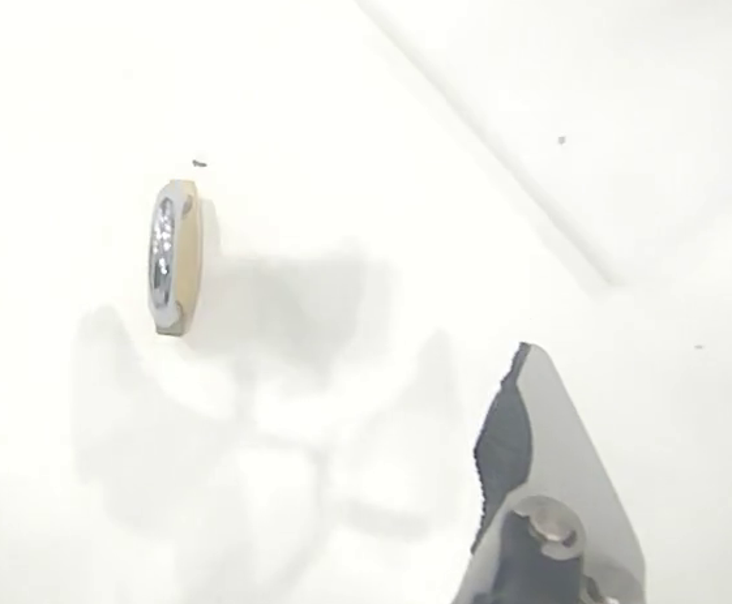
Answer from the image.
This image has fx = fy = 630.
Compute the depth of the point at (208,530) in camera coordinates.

0.210 metres

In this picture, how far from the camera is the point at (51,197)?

0.201 metres

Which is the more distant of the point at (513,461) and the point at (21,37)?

the point at (21,37)

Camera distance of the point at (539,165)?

0.223 metres

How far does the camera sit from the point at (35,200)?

0.200 metres

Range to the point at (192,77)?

0.207 metres

